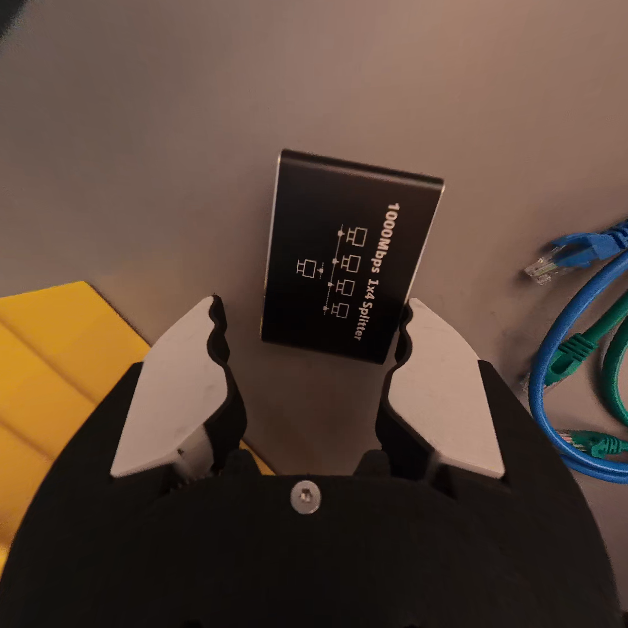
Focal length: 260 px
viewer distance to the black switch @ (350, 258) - 4.3 in.
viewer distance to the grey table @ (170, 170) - 5.0 in.
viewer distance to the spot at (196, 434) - 2.5 in.
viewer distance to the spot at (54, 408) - 4.2 in.
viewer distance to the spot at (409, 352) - 3.5 in.
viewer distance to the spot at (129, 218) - 5.4 in.
